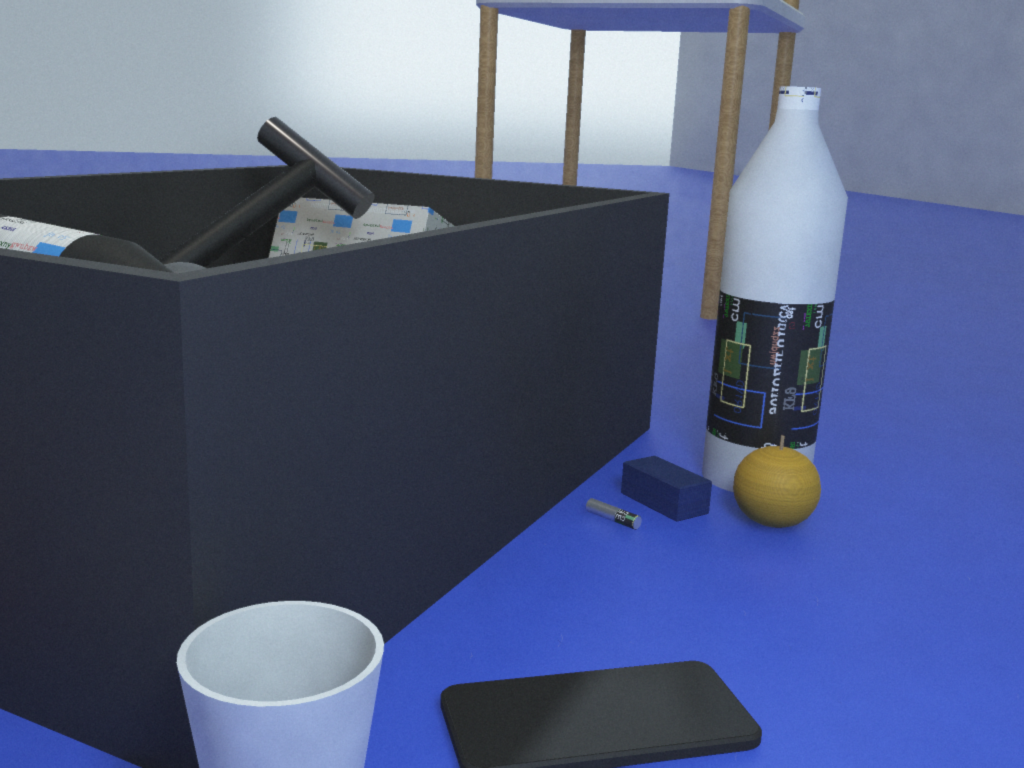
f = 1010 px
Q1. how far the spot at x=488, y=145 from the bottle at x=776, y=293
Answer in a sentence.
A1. The spot at x=488, y=145 and the bottle at x=776, y=293 sit about 35.4 in from each other.

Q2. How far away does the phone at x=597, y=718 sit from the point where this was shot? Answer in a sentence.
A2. The distance between the camera and the phone at x=597, y=718 comes out to 18.9 in.

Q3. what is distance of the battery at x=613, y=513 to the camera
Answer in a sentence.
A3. The range from the camera to the battery at x=613, y=513 is 28.6 in.

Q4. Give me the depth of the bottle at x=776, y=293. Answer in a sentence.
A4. From the viewpoint of this photo, the bottle at x=776, y=293 is 29.6 in away.

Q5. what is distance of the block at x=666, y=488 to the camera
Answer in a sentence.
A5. Measured from the camera, the block at x=666, y=488 is 29.2 in away.

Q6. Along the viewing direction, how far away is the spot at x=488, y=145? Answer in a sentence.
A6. Measured from the camera, the spot at x=488, y=145 is 61.7 in away.

